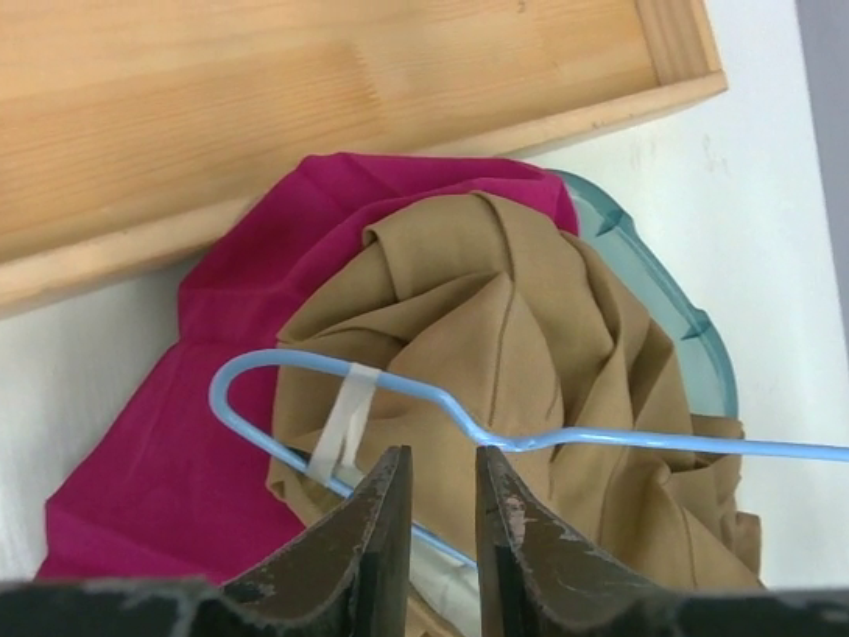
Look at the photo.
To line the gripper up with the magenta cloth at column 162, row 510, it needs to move 4.3 inches to the left.
